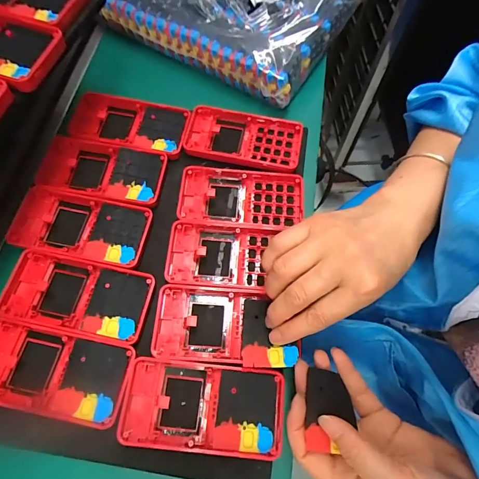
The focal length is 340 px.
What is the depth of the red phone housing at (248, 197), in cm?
33.9
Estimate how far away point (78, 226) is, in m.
0.317
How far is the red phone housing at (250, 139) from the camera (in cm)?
36.9
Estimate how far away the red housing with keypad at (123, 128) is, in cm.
37.0
